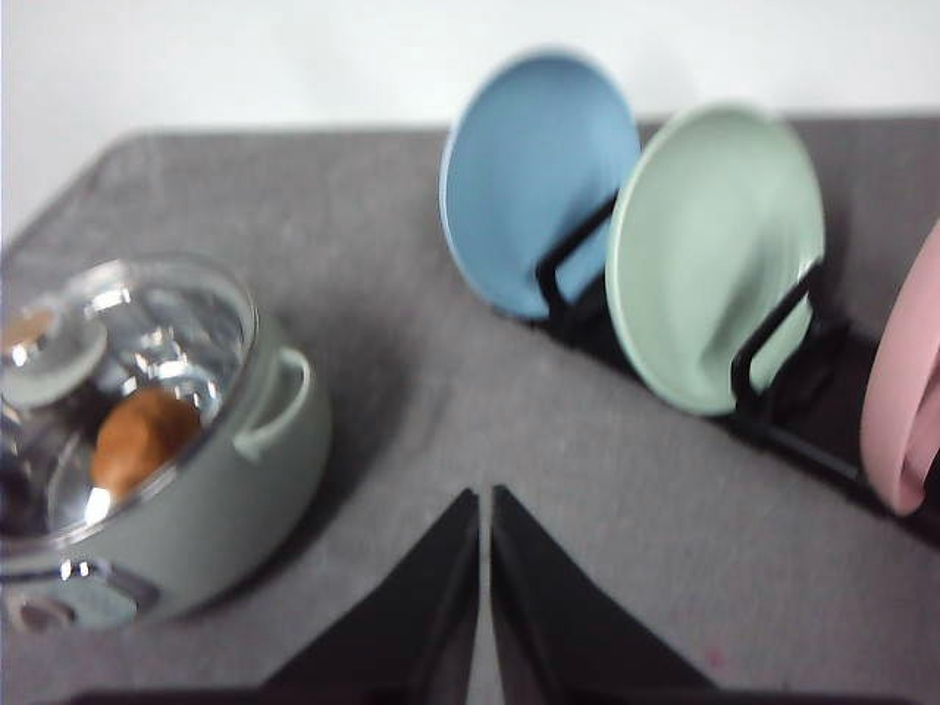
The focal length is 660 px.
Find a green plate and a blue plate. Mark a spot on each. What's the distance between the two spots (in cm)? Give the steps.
Green plate: at (716, 226), depth ≈ 45.2 cm
Blue plate: at (544, 146), depth ≈ 52.1 cm
Difference across the image ≈ 13.4 cm
Depth difference = 52.1 − 45.2 = 6.9 cm
Total distance = √(difference across the image² + depth difference²) = √(13.4² + 6.9²) = 15.1 cm
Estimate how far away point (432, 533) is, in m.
0.105
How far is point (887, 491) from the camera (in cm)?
33.0
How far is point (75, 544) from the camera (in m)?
0.367
